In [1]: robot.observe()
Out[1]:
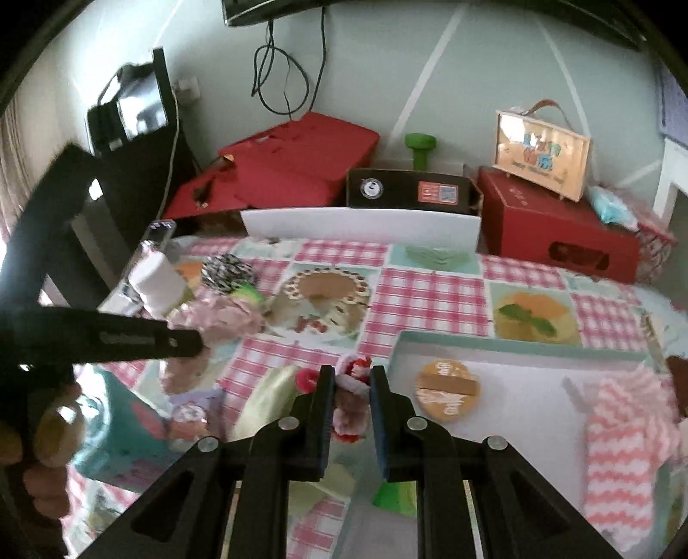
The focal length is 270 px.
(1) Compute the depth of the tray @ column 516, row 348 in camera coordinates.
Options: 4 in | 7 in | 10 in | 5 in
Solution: 7 in
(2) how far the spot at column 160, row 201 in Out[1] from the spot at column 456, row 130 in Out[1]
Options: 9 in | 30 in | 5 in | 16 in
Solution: 30 in
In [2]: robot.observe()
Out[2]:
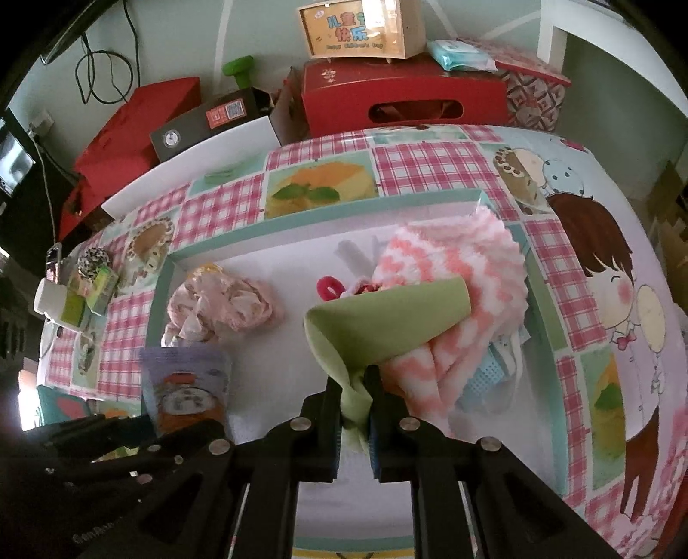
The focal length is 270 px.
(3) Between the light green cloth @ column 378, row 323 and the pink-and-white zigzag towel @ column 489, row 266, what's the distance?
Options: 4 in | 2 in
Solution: 2 in
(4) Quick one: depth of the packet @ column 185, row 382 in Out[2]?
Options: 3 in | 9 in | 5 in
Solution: 5 in
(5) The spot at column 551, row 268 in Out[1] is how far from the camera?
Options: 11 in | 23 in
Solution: 11 in
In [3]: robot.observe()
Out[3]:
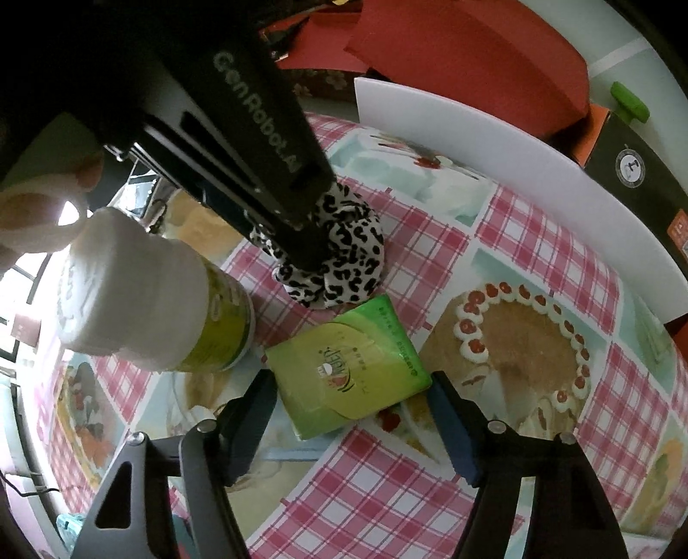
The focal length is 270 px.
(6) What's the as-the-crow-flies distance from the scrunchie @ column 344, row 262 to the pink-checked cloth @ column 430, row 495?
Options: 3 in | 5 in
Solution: 5 in
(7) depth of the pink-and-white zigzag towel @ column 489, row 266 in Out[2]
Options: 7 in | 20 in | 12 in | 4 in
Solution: 4 in
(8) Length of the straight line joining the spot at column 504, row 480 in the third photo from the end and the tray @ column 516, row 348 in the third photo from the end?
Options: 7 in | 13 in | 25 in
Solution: 7 in
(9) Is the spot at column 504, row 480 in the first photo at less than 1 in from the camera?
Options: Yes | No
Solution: No
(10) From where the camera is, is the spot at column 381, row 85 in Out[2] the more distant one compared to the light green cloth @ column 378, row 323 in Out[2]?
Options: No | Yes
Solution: Yes
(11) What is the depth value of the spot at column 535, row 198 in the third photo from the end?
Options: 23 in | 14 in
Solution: 14 in
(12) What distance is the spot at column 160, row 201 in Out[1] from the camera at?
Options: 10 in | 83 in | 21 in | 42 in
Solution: 21 in
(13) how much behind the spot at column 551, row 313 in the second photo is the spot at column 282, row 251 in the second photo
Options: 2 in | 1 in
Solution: 2 in
